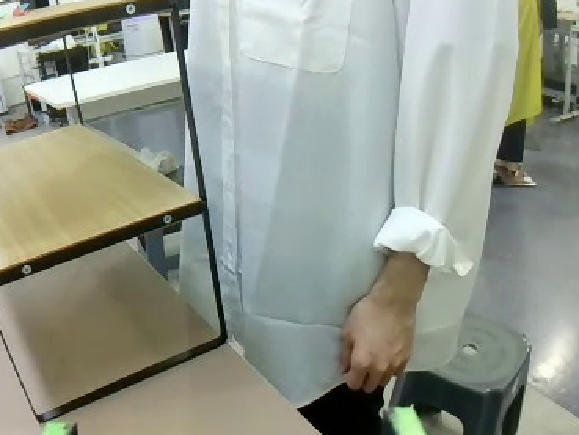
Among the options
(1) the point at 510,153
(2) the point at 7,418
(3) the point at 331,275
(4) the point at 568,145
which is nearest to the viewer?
(2) the point at 7,418

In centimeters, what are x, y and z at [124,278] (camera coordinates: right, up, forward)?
(-21.1, -7.8, 70.1)

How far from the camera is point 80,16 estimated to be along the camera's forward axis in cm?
39.6

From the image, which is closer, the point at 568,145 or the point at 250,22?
the point at 250,22

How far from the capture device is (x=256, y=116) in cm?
58.7

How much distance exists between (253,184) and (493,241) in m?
1.97

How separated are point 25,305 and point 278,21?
0.46 m

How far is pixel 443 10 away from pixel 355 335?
330mm

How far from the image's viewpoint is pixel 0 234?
0.47 m

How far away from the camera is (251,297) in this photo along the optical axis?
64.3 cm

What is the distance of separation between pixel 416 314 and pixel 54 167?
17.64 inches

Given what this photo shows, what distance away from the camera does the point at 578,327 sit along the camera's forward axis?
1.77 m

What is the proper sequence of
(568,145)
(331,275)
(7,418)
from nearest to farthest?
(7,418), (331,275), (568,145)

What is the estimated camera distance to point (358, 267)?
1.981ft

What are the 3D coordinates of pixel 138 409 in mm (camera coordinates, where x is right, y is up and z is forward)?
(-136, -176, 486)

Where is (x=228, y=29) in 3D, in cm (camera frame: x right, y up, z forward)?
(-6.1, 20.2, 58.1)

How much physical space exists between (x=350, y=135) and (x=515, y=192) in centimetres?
248.0

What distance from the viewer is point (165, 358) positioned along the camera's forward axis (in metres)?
0.55

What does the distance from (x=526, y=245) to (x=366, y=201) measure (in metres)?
1.95

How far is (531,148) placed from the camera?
3.32 metres

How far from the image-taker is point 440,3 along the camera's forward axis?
18.69 inches

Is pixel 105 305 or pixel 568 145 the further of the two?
pixel 568 145

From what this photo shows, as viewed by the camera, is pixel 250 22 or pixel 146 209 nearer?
pixel 146 209
